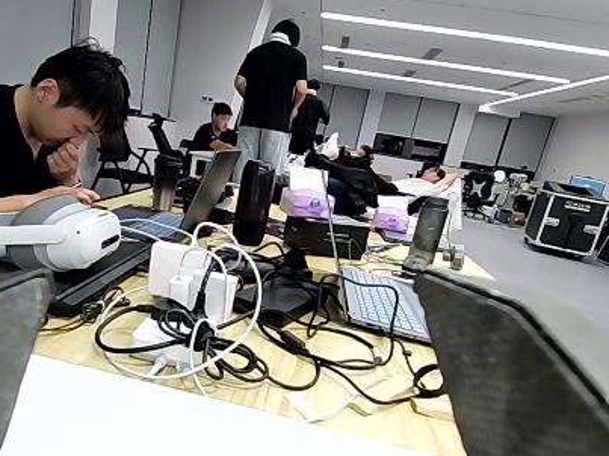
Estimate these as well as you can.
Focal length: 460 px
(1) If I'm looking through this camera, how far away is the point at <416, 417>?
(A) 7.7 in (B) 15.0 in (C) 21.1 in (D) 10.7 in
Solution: (C)
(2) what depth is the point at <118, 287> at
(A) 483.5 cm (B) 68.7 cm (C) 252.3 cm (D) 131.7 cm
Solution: (B)
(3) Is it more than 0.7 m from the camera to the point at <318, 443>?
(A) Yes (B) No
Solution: (B)
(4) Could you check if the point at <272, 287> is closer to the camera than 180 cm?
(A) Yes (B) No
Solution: (A)
